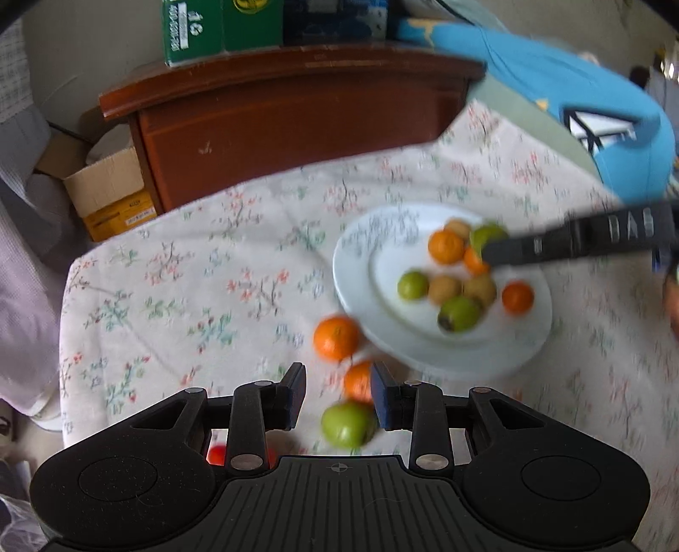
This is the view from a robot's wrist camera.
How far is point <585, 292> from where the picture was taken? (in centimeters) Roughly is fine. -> 27
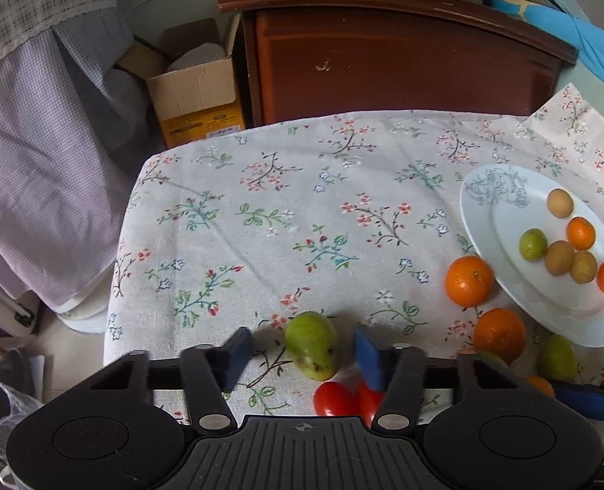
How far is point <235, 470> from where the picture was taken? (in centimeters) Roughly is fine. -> 4
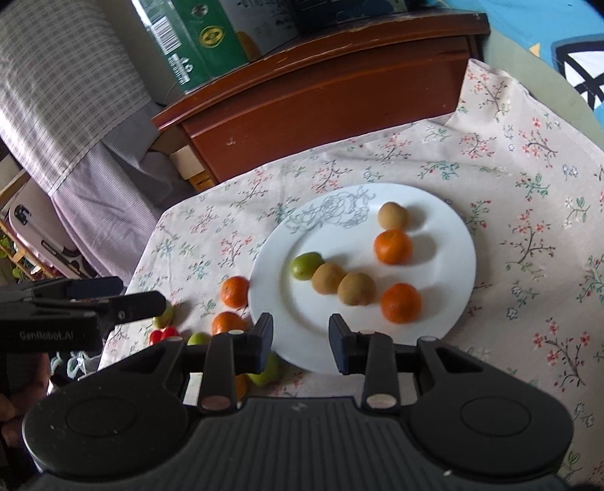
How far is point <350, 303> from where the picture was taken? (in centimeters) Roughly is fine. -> 21
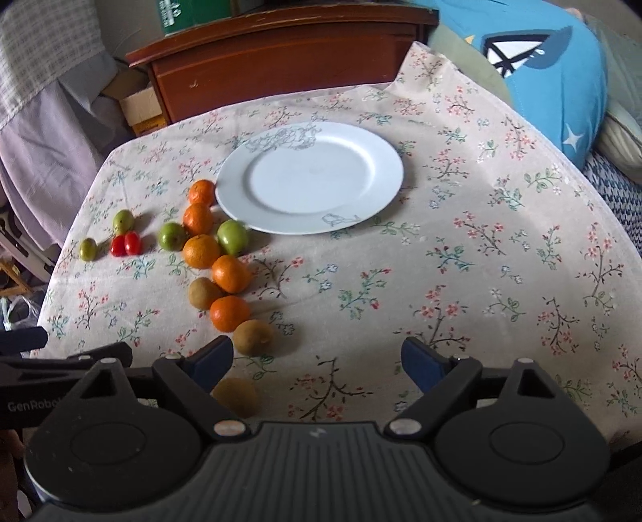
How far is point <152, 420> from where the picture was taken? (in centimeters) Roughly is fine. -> 5
